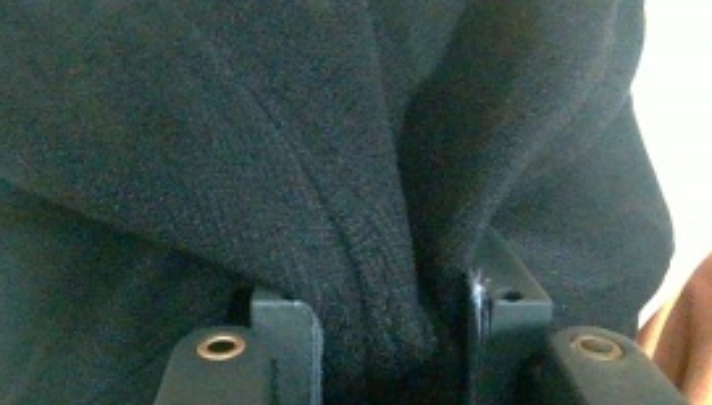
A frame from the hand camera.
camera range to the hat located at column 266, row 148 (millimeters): 90
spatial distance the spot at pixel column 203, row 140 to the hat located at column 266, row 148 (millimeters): 10
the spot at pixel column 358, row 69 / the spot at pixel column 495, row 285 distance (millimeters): 43
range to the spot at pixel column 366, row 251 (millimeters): 86
